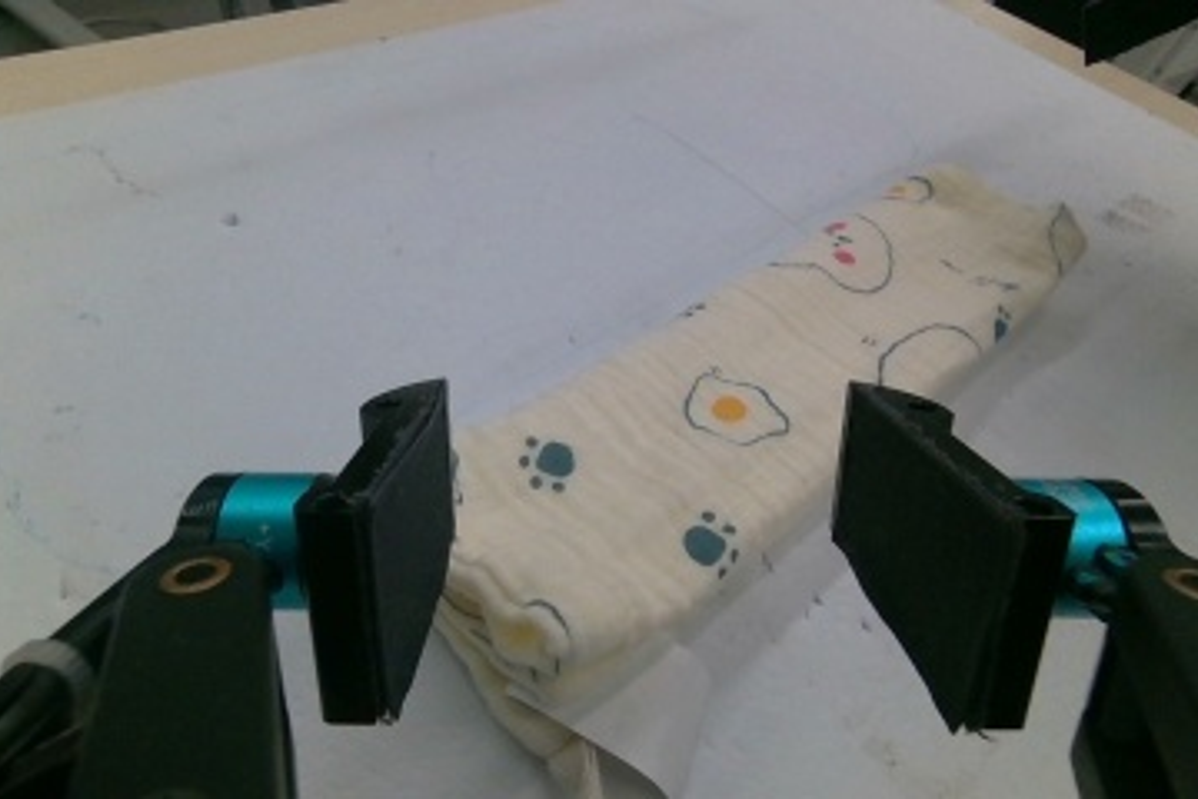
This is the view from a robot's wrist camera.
The physical width of the printed egg motif at pixel <730, 407> comes out to 2.9 cm.
The depth of the printed egg motif at pixel <730, 407> is 20.7 cm.
The fabric sits 18.8 cm from the camera.
